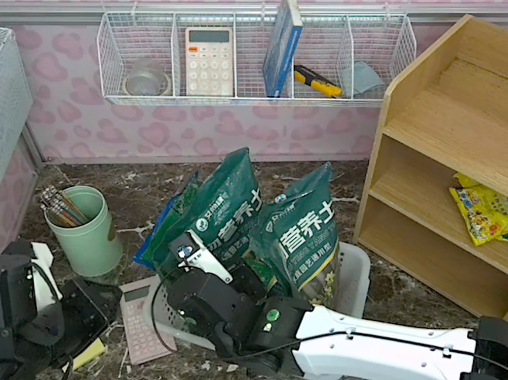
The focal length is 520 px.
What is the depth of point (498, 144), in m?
0.806
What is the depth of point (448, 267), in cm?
102.1
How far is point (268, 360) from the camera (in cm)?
56.6
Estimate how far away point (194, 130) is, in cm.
121.5
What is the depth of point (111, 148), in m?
1.249
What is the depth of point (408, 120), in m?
0.841
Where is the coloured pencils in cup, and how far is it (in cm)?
(64, 210), 93.1 cm
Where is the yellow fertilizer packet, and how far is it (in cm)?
(489, 216), 86.4 cm
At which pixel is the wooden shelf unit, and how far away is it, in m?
(494, 151), 0.795 m
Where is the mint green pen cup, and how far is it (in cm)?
(95, 248), 97.4 cm
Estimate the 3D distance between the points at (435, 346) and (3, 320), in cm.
40.0
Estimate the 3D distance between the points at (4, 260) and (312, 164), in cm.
82.3
